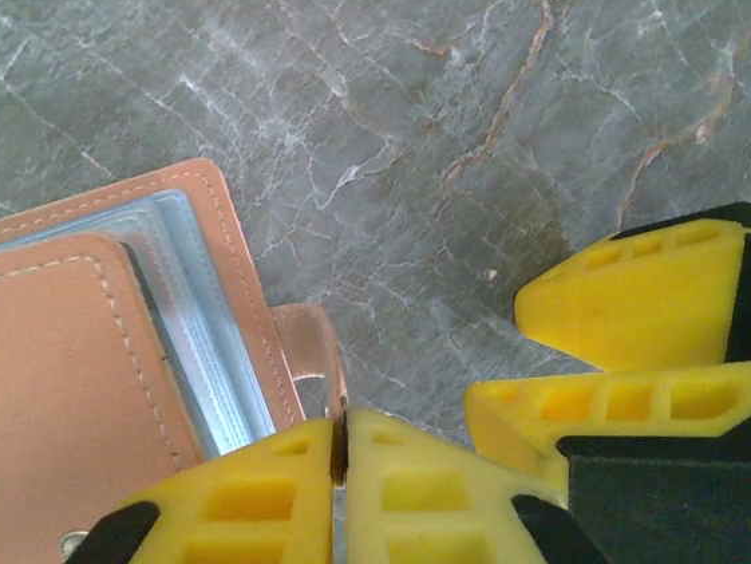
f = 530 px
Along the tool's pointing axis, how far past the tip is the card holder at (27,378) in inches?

0.2

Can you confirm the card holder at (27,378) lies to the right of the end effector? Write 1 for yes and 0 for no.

0

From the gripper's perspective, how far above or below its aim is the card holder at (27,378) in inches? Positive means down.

-0.3

